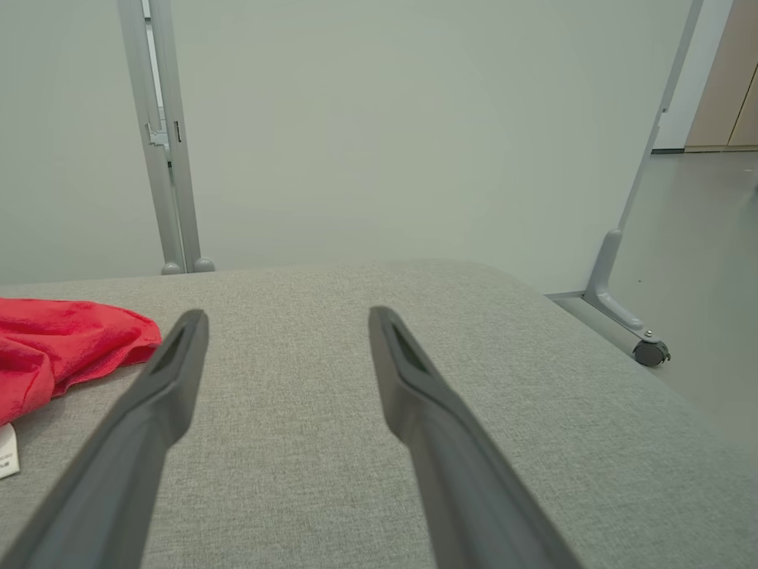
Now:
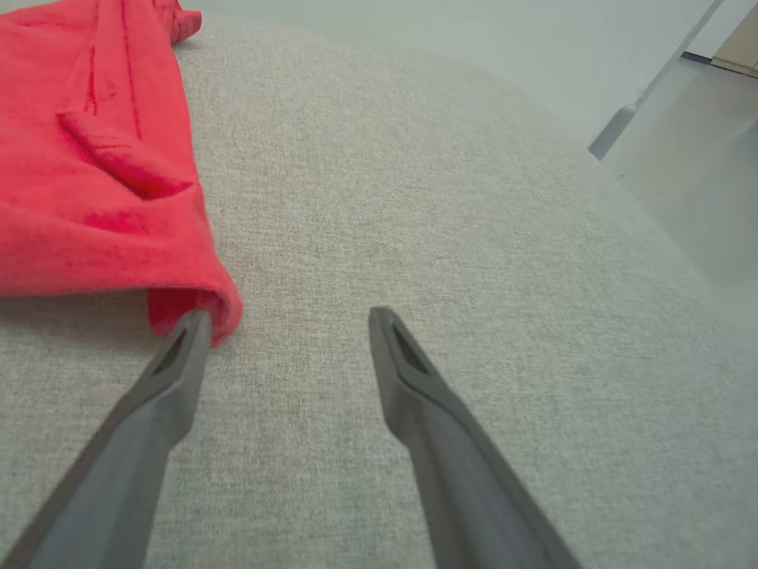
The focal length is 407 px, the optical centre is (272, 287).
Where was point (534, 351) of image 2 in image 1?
hidden
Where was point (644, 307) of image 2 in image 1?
[648, 487]
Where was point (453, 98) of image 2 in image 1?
[438, 310]
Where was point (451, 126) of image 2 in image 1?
[441, 342]
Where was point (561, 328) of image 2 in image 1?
[573, 532]
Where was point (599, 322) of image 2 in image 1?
[607, 516]
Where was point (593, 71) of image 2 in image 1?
[565, 214]
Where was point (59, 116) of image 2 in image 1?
hidden
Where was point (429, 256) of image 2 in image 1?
hidden
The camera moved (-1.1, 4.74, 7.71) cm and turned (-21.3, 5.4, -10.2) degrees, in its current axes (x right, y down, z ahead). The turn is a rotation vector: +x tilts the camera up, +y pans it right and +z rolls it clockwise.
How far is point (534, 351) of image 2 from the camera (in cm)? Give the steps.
Match in image 1: hidden, so can't triangulate
Depth ~ 16.7 cm
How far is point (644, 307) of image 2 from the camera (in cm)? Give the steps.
Match in image 1: (648, 487)
Lens distortion: too large to triangulate
Depth ~ 20.1 cm
